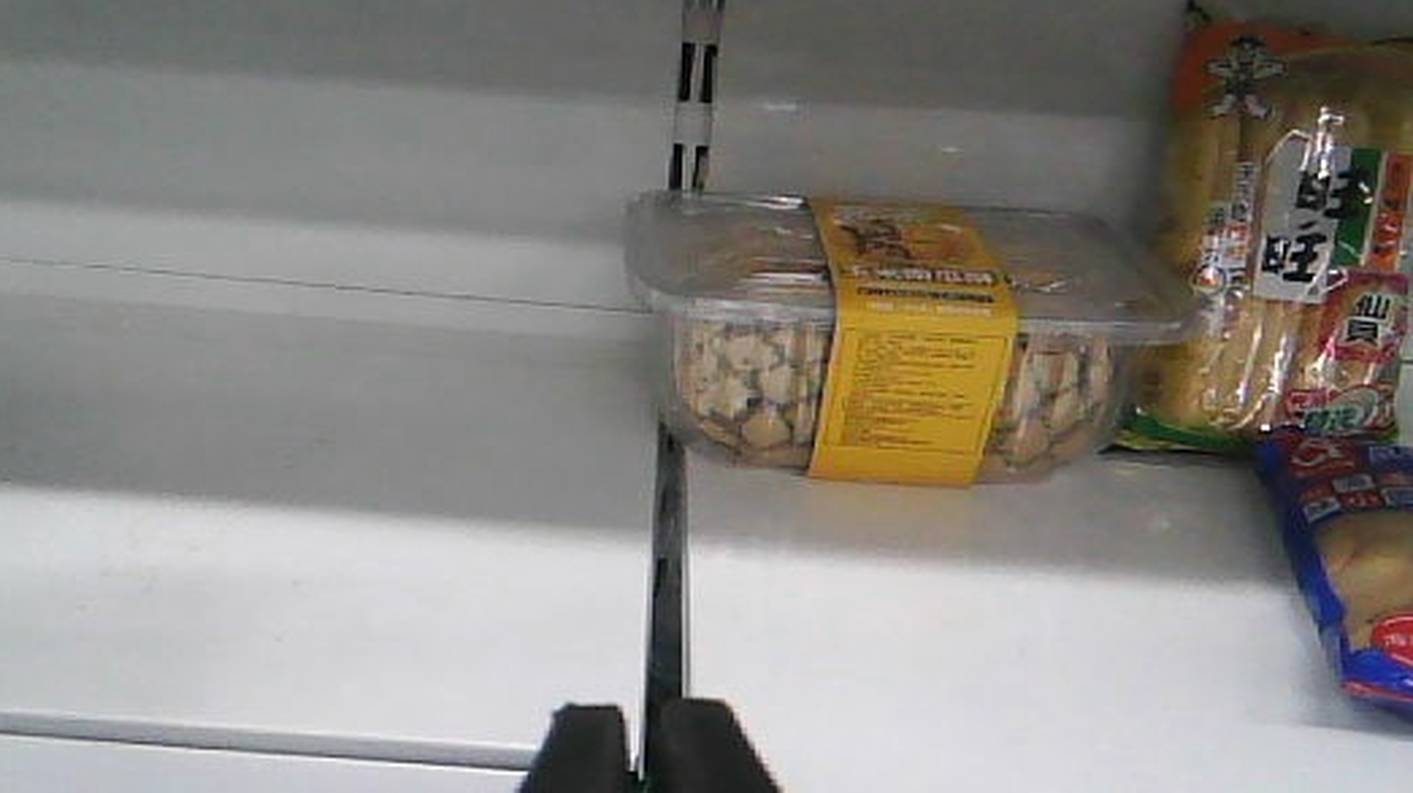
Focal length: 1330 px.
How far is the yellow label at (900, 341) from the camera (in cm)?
53.1
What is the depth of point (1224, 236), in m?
0.601
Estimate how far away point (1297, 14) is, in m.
0.620
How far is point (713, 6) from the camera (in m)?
0.635
